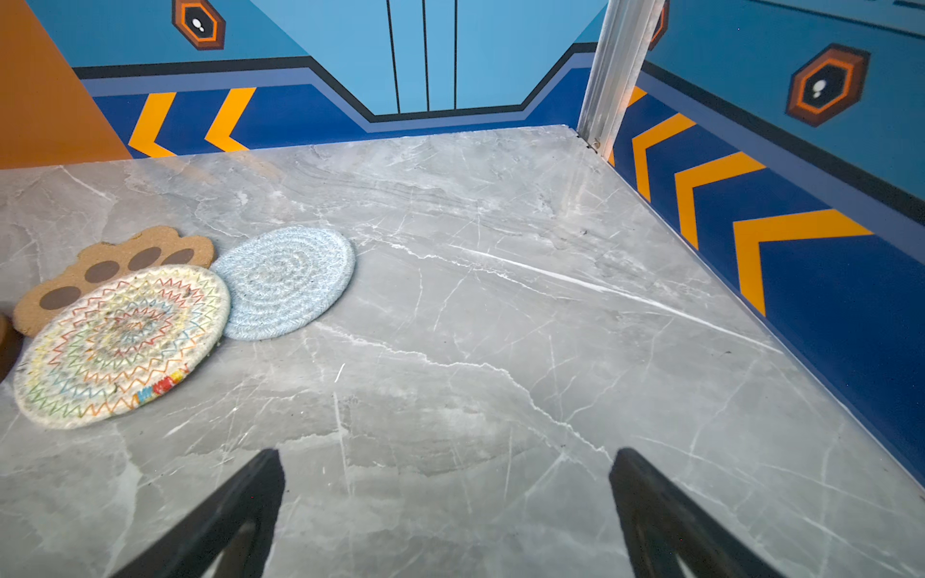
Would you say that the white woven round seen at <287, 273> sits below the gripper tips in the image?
no

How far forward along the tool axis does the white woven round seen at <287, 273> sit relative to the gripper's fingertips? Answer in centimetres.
15.8 centimetres

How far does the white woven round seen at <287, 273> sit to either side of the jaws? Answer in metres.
left by 0.120 metres

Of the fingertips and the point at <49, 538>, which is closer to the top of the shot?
the fingertips

